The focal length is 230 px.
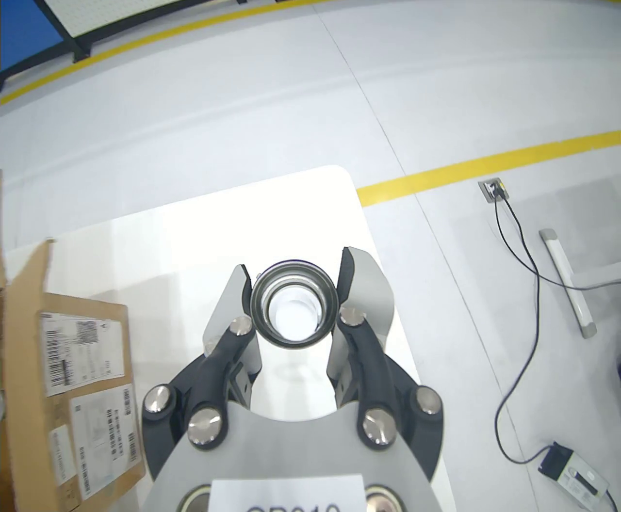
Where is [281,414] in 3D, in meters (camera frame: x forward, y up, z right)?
(0.296, -0.201, -0.037)

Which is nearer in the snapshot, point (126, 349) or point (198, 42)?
point (126, 349)

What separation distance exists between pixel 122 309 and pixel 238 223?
0.20 metres

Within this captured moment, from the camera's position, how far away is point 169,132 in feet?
3.94

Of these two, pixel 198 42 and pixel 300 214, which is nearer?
pixel 300 214

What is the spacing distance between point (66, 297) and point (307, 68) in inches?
63.59

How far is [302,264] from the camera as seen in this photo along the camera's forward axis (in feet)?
0.34

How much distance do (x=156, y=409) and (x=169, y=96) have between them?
173.7 centimetres

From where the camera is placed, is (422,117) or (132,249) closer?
(132,249)

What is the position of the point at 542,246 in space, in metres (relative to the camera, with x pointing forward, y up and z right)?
(0.974, 0.046, 1.013)

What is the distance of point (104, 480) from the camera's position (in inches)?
8.65

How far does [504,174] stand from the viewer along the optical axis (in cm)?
108.8

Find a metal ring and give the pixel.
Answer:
(259,311)

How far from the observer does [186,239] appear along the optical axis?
1.154 feet

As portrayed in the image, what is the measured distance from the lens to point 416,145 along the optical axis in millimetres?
1153

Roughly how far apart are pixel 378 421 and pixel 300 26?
210.6 centimetres

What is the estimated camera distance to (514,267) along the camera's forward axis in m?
0.94

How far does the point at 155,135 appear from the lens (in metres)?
1.20
